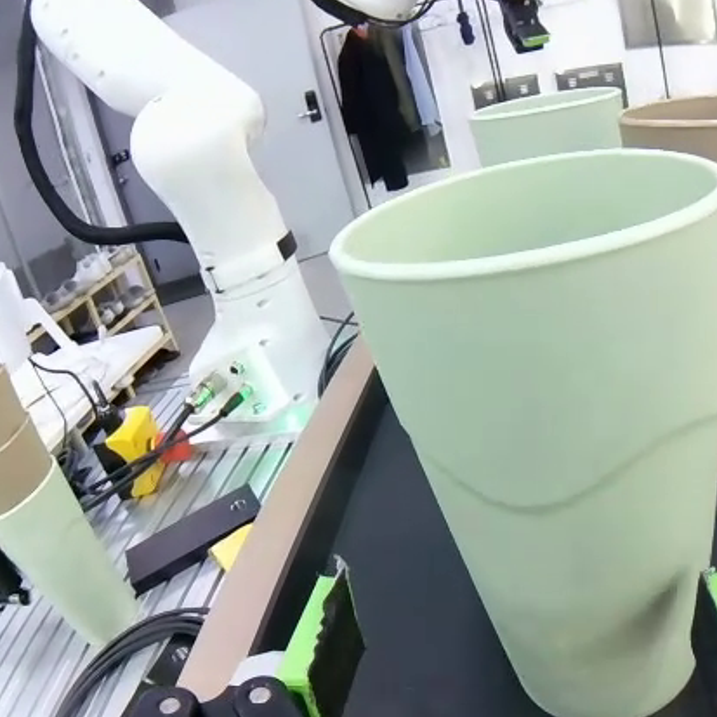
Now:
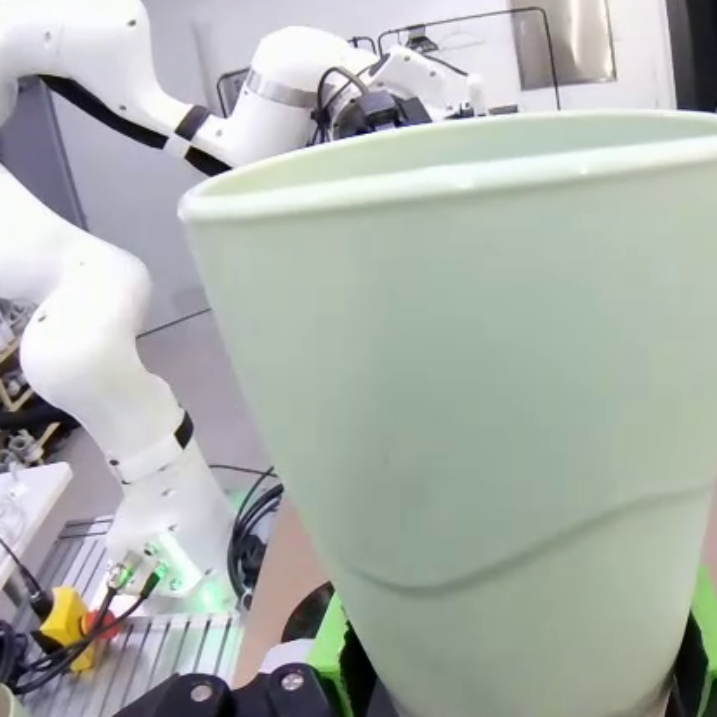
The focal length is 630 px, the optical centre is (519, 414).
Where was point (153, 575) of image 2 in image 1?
[237, 395]
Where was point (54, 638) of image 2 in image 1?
[119, 452]
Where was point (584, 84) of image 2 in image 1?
[687, 45]
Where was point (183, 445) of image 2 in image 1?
[284, 256]
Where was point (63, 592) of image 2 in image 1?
[136, 412]
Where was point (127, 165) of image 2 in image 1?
hidden
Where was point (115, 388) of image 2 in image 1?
[223, 181]
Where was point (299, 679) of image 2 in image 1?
on the gripper
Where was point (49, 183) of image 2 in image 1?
hidden
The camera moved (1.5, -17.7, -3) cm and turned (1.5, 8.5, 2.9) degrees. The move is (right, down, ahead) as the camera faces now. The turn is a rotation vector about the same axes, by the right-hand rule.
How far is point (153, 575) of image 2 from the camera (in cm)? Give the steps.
Same point in image 1: (237, 395)
Lens distortion: too large to triangulate
Depth ≈ 64.6 cm
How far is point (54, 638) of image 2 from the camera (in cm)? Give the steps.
Same point in image 1: (119, 452)
Lens distortion: too large to triangulate
Depth ≈ 55.4 cm
